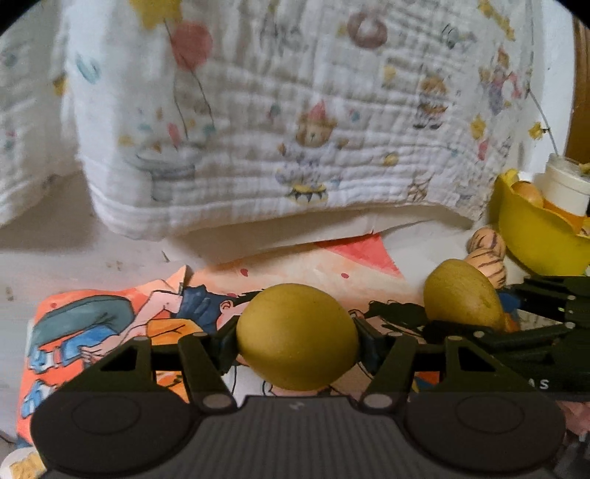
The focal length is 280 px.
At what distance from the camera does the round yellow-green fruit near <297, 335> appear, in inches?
4.5 in.
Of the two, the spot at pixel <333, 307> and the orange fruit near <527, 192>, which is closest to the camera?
The spot at pixel <333, 307>.
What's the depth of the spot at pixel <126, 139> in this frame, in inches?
3.8 in.
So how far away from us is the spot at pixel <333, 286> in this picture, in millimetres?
253 mm.
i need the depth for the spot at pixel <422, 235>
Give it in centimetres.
32.2 cm.
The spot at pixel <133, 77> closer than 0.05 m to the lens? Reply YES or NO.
NO.
